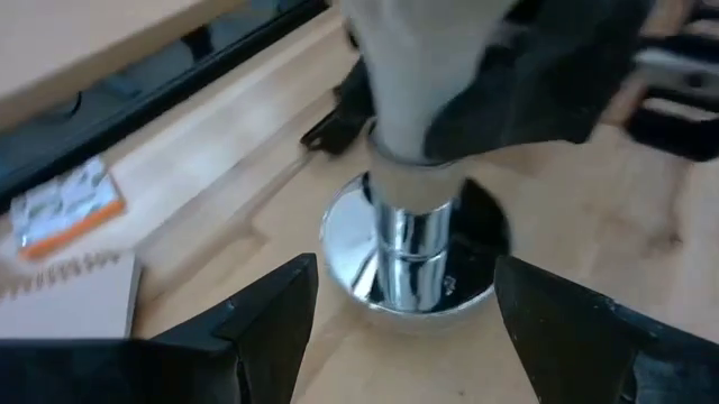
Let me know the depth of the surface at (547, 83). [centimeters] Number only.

12.1

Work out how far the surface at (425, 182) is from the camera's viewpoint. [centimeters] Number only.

13.0

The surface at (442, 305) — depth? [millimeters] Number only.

164

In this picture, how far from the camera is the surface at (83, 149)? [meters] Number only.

0.339

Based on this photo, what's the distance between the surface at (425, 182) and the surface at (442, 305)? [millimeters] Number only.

65

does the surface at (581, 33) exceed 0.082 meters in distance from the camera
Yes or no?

Yes

